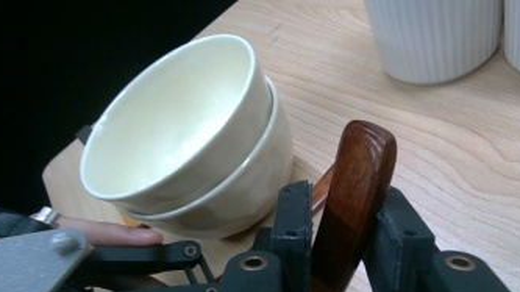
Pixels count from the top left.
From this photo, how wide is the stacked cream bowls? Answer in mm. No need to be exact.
104
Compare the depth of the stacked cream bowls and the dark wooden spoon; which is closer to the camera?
dark wooden spoon
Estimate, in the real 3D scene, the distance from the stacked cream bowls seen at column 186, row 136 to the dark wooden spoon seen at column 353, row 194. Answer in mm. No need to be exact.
192
